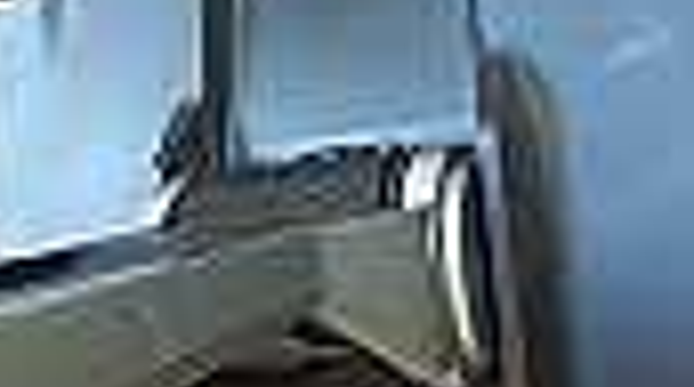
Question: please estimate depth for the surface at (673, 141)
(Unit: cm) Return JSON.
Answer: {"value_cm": 35.8}

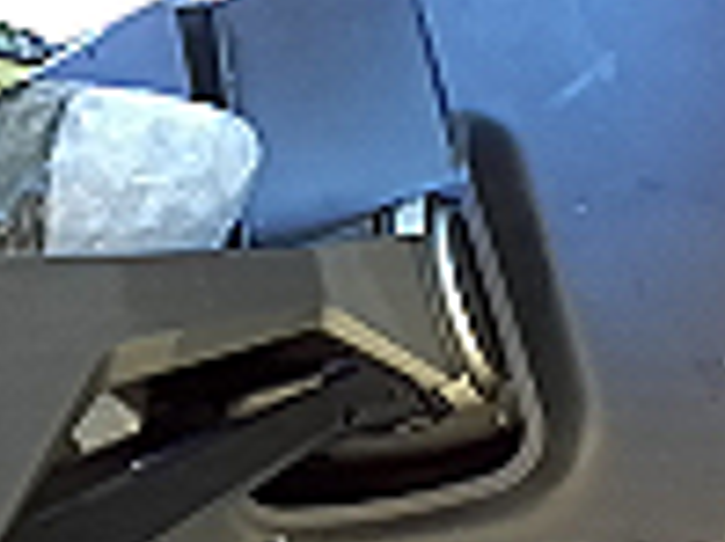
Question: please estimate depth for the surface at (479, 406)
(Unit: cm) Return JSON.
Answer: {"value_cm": 34.9}

